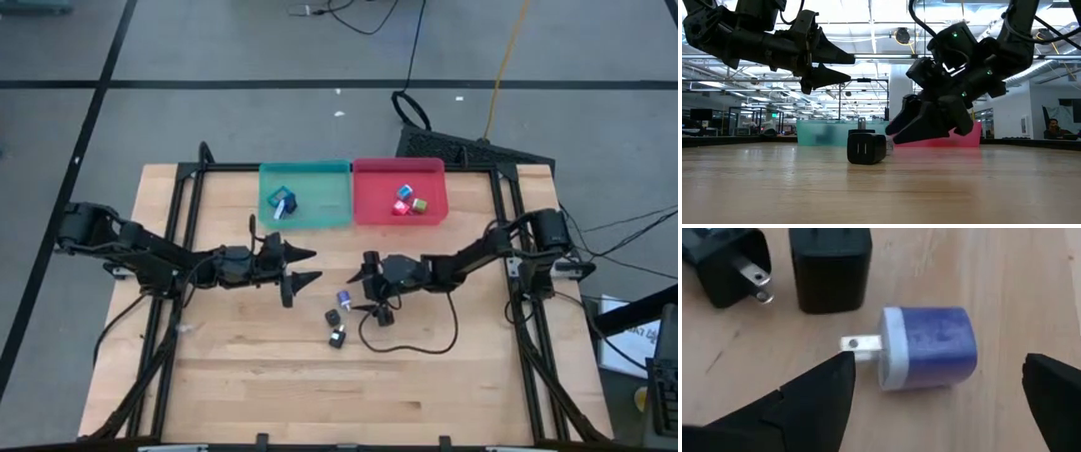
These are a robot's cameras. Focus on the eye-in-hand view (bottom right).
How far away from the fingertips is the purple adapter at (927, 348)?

7 mm, roughly.

